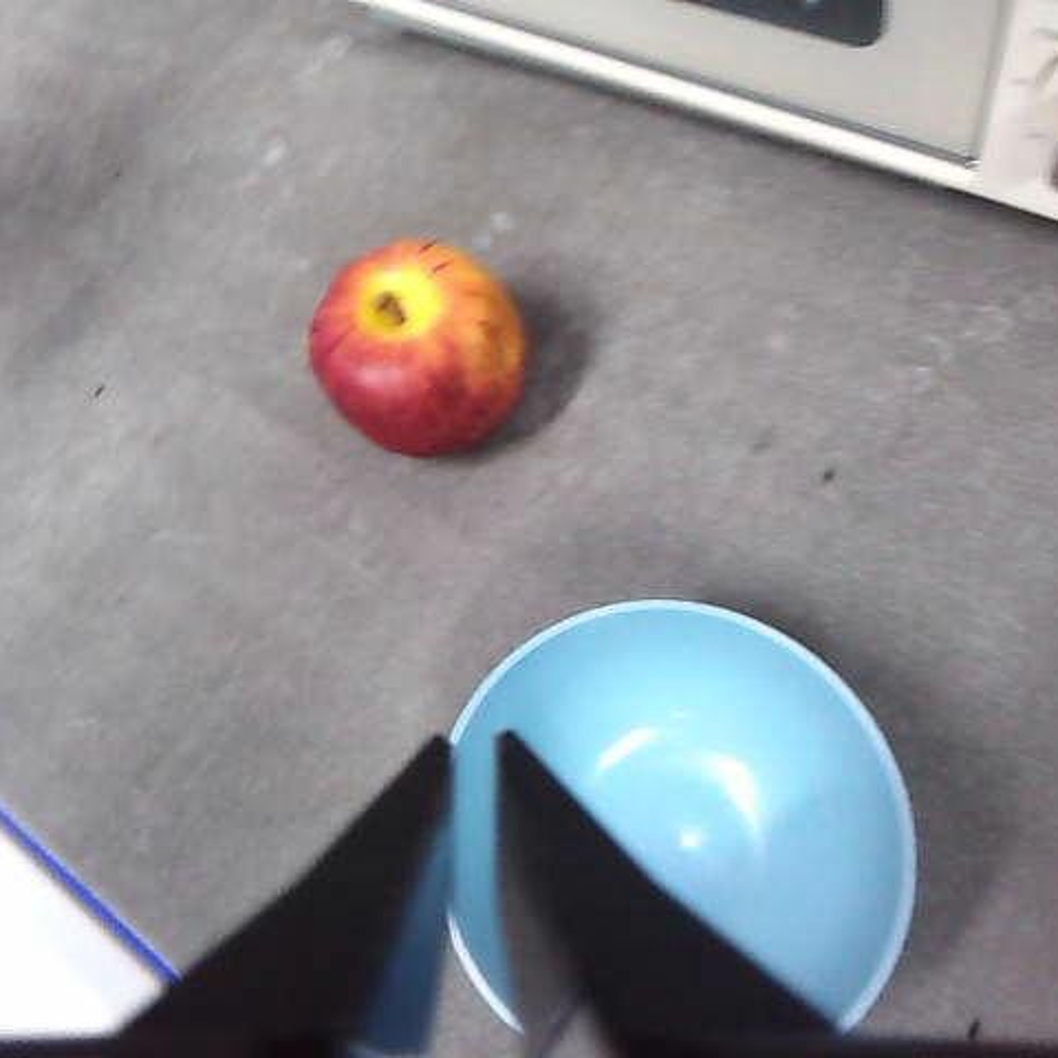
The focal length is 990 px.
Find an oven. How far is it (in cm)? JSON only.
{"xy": [893, 76], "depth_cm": 31.3}
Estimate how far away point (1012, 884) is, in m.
0.275
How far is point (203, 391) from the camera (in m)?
0.419
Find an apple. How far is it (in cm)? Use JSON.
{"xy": [419, 347], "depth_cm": 32.1}
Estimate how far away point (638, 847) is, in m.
0.302
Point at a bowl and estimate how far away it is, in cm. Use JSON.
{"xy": [684, 812], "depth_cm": 30.2}
